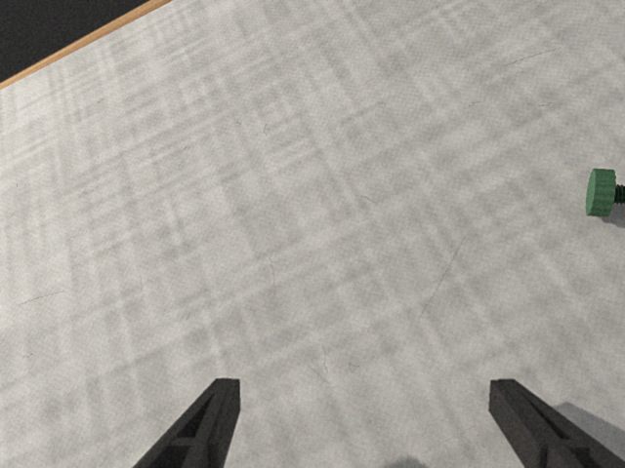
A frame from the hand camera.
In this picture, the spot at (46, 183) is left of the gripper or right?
Left

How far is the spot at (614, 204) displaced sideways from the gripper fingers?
Right: 6.6 cm

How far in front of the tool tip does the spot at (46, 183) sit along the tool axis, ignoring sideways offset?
Approx. 8.2 cm

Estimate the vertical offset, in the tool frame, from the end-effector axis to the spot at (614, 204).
Up: 4.0 cm

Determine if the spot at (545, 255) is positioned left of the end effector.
No

